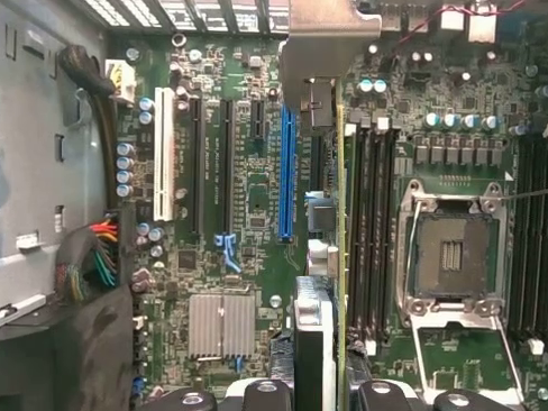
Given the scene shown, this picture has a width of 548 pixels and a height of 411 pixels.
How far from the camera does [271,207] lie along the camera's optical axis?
0.303 metres

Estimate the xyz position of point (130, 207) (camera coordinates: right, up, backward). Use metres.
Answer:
(-0.095, -0.001, -0.299)

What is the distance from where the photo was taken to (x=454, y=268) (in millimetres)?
300

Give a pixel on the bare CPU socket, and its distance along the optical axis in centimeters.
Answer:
[450, 253], 30.0 centimeters

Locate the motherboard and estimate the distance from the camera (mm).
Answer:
(240, 236), 304 mm

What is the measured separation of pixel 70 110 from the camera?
256 millimetres

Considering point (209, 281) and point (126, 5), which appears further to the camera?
point (209, 281)

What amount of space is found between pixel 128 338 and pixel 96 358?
1.76 inches

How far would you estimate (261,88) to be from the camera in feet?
0.985

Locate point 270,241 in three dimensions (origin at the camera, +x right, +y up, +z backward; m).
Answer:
(-0.003, -0.025, -0.303)

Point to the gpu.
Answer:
(314, 326)

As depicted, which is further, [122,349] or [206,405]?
[122,349]

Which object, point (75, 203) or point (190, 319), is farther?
point (190, 319)

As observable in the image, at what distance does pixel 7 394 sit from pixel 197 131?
18.1 centimetres

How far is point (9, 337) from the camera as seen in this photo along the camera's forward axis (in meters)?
0.178

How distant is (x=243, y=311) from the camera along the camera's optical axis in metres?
0.302

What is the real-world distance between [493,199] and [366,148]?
0.313ft

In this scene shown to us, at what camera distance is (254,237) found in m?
0.304

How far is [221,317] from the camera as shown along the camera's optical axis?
303 millimetres

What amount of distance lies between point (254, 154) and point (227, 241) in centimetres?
6.2
